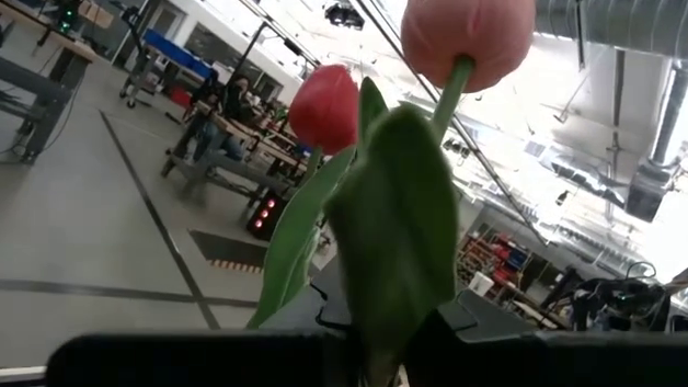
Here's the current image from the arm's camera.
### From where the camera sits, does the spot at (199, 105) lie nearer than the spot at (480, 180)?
Yes

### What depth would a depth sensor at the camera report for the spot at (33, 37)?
About 2.04m

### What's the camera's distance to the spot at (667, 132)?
About 2.72m

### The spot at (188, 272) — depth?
About 2.21m

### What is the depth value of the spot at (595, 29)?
About 2.11m

